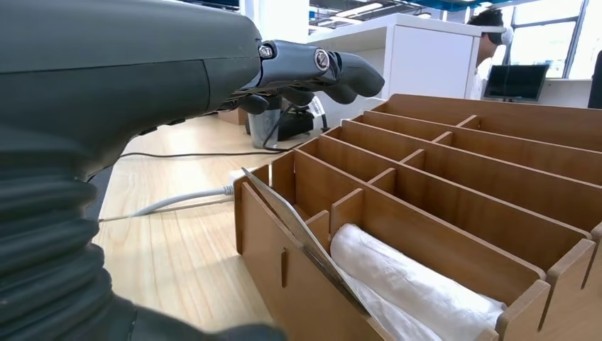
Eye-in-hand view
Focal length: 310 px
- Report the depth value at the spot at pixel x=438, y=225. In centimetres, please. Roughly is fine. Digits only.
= 14
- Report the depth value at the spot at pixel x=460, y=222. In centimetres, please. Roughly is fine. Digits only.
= 15
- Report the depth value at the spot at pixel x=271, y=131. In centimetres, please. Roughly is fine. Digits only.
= 67
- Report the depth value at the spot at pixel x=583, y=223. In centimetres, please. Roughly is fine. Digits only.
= 13
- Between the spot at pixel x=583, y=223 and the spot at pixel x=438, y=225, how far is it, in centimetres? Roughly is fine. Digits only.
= 6
